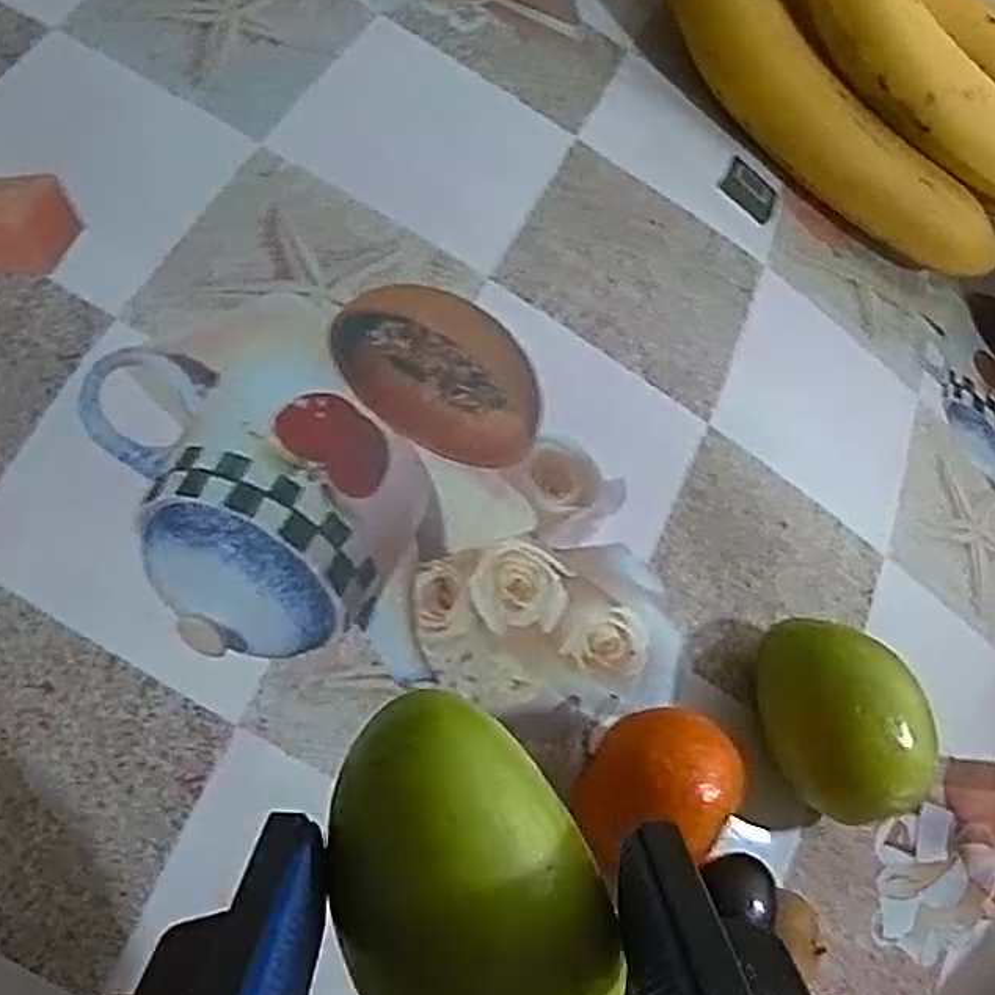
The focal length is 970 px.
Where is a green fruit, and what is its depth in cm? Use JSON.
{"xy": [474, 917], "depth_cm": 11.0}
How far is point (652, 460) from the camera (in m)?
0.238
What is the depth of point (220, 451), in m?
0.199
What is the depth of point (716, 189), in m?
0.274
